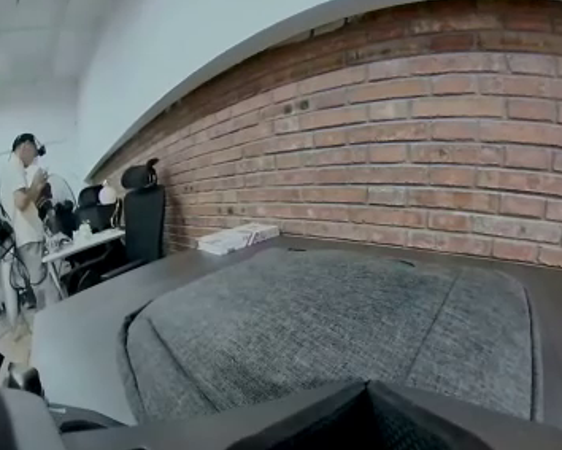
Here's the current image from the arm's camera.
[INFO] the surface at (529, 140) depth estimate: 34.1cm
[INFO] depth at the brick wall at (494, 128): 39.6cm
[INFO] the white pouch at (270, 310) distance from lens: not visible
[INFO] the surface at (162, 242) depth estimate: 142.4cm
